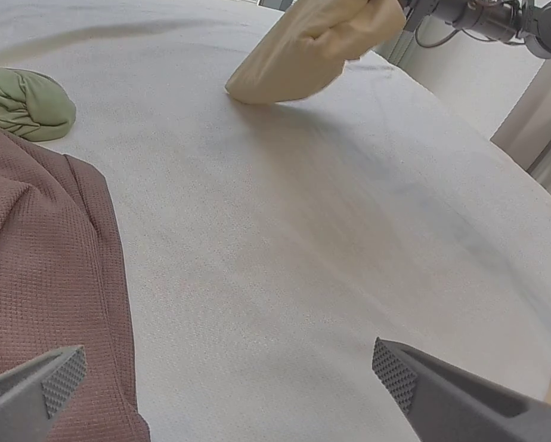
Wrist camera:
From the camera, how far is the surface at [198, 351] (centimetres)?
About 18.9 centimetres
How far from the camera would you say the surface at [408, 370] is (centimetres)?
About 8.2 centimetres
Need the closer of the surface at [2, 180] and the surface at [50, 187] to the camera.
The surface at [2, 180]
The surface at [203, 165] and the surface at [171, 206]: which of them is farther from the lens?
The surface at [203, 165]
